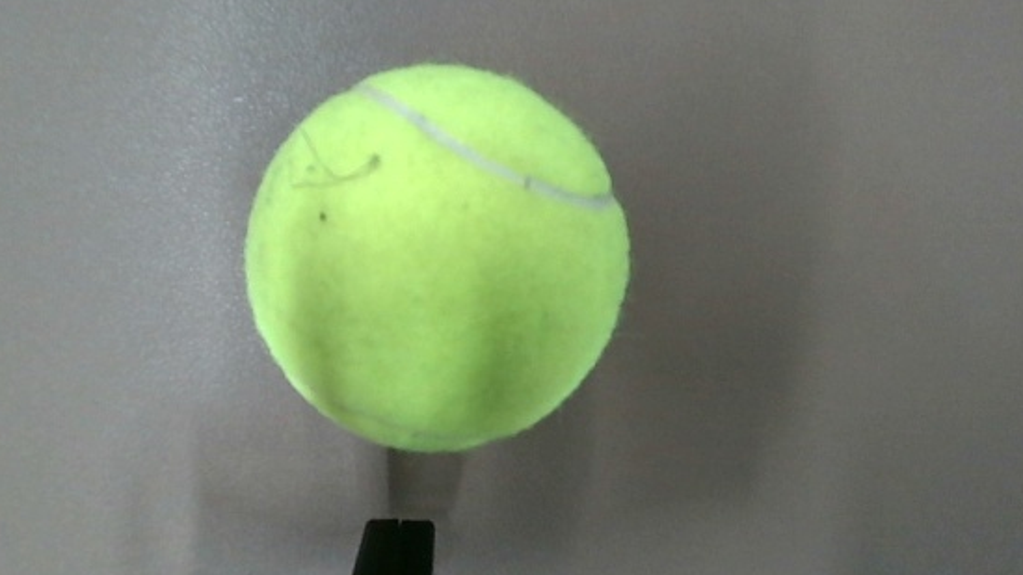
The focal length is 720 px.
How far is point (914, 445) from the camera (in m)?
0.16
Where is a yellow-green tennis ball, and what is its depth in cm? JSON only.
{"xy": [439, 229], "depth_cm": 10.1}
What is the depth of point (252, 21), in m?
0.14
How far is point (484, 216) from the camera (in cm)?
10.1
